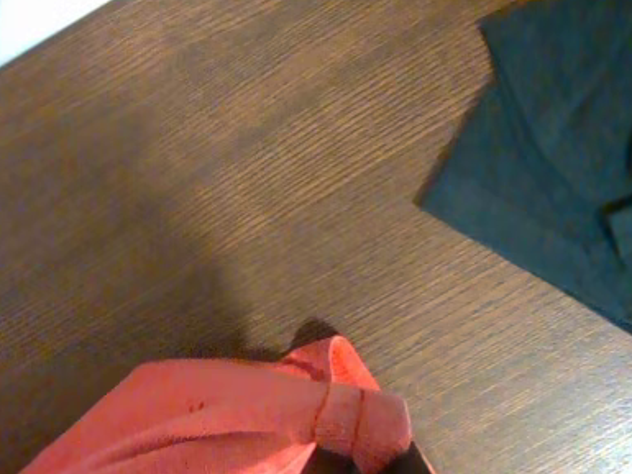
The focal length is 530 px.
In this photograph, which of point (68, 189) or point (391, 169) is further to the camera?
point (68, 189)

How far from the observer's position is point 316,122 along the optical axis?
279mm

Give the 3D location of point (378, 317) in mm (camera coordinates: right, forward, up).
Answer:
(32, 268, -41)

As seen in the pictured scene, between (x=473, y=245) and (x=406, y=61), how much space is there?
10.1 centimetres

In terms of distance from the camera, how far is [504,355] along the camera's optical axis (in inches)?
10.15

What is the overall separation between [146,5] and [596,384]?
306mm

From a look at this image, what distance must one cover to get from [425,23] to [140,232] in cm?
18.5

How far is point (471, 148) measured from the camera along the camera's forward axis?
0.870ft

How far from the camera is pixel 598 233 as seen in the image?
0.252m

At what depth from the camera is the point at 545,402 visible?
0.254m

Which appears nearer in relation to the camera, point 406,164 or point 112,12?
point 406,164

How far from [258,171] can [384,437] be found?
217mm

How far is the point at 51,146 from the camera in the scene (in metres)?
0.298

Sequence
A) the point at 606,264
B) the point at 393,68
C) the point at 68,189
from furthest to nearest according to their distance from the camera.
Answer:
the point at 68,189 → the point at 393,68 → the point at 606,264

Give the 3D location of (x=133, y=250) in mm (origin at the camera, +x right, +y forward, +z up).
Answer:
(-94, 288, -7)

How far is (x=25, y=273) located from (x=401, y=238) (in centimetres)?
20.0

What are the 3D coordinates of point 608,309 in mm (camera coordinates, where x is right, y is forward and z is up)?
(145, 251, -36)

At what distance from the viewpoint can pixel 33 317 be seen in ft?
0.963

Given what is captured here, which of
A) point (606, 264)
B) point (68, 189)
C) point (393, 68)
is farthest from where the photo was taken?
point (68, 189)

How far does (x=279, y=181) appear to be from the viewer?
0.917 ft

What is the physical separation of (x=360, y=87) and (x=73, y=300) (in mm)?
188

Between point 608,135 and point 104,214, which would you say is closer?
point 608,135

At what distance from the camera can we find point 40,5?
279 mm
